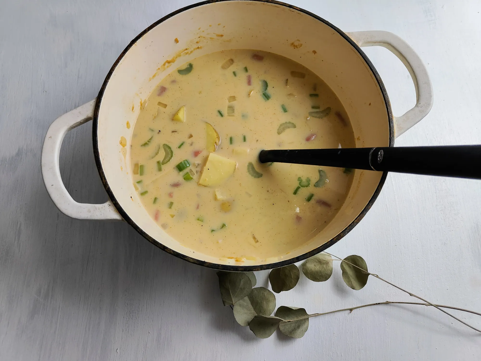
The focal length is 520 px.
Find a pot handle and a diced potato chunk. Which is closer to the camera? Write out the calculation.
Pot handle: pixel (54, 168), depth ≈ 44.5 cm
Diced potato chunk: pixel (216, 170), depth ≈ 51.8 cm
Compare the depths: 44.5 < 51.8
Closer to the camera: pot handle
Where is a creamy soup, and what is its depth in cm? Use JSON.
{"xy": [226, 149], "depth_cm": 53.0}
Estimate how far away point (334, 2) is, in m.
0.62
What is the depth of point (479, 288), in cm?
55.1
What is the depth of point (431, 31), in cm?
61.7
